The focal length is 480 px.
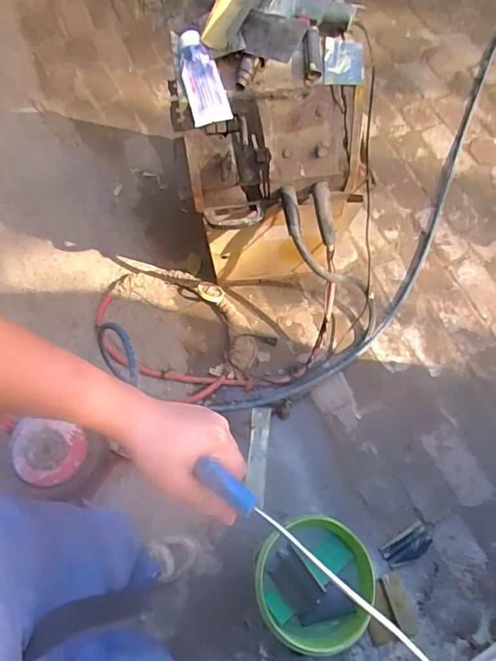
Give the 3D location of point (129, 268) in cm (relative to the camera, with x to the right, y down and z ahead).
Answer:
(-40.1, -20.9, 164.0)

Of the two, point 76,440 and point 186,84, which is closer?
point 186,84

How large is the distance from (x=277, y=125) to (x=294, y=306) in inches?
26.78

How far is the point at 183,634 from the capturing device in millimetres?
1200

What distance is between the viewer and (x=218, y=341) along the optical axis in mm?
1573

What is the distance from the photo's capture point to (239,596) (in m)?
1.239

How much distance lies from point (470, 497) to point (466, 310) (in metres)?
0.576

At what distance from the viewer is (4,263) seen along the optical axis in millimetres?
1656

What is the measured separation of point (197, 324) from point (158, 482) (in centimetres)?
117.2

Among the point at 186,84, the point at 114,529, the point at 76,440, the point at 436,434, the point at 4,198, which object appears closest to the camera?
the point at 114,529

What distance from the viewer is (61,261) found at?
162.9 cm

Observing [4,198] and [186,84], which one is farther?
[4,198]

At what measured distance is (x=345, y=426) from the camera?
142.4 centimetres

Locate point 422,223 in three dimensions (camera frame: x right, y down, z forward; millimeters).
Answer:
(607, -371, 1683)

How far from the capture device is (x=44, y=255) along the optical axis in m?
1.640

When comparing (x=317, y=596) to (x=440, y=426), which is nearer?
(x=317, y=596)

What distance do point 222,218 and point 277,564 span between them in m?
0.838

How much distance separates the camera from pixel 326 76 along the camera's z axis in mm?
969

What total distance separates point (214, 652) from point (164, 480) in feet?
3.249

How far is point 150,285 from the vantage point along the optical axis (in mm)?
1614

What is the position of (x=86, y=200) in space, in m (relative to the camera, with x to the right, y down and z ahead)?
(-0.579, -0.468, 1.734)

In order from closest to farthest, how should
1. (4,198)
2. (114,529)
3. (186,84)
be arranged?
(114,529) < (186,84) < (4,198)

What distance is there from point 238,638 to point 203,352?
0.779 metres
